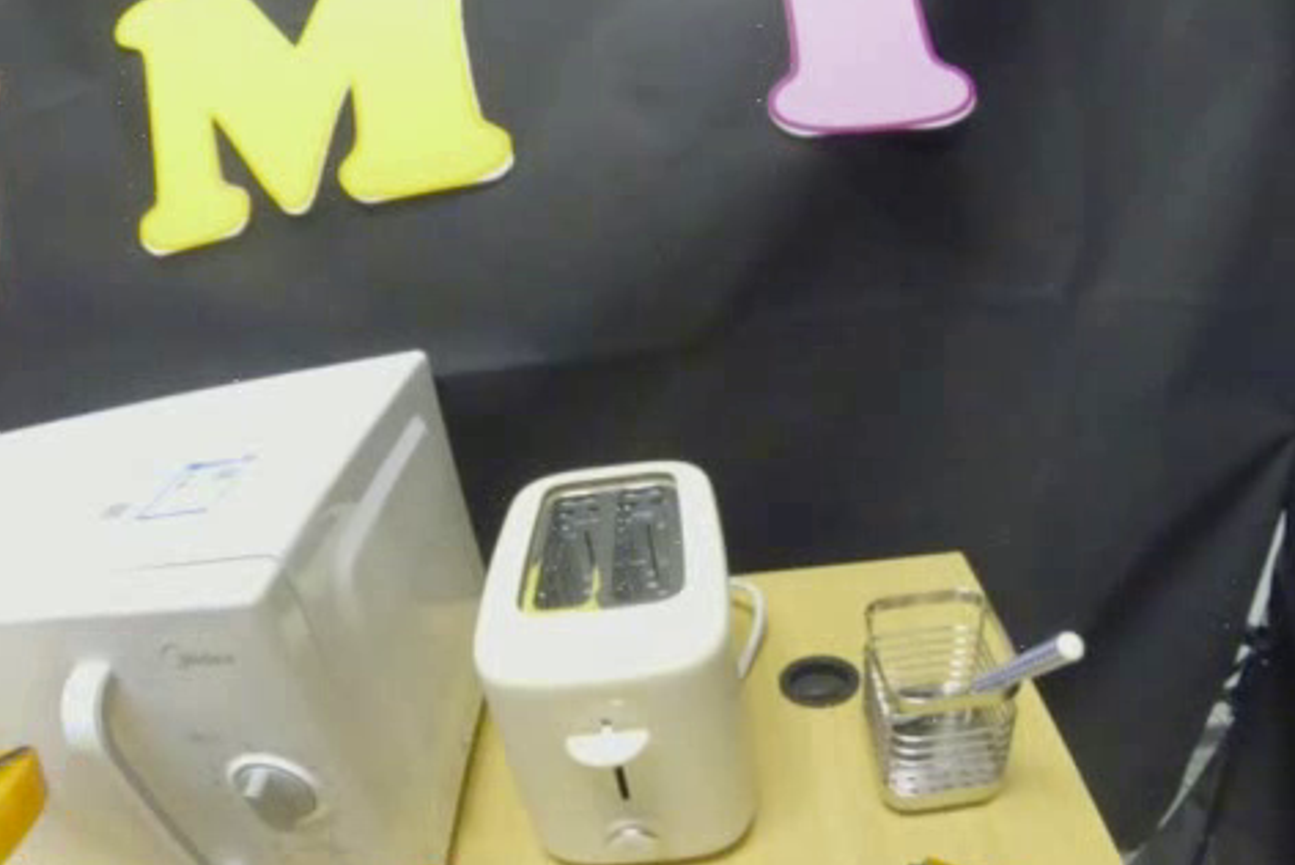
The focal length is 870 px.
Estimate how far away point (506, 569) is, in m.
0.464
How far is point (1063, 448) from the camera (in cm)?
72.0
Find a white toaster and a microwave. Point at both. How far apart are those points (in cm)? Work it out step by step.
White toaster: pixel (604, 597), depth ≈ 42.3 cm
Microwave: pixel (155, 597), depth ≈ 31.2 cm
Gap in the image plane ≈ 17.8 cm
Depth gap = 42.3 − 31.2 = 11.1 cm
Straight-line distance = √(gap in the image plane² + depth gap²) = √(17.8² + 11.1²) = 21.0 cm
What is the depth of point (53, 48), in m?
0.545
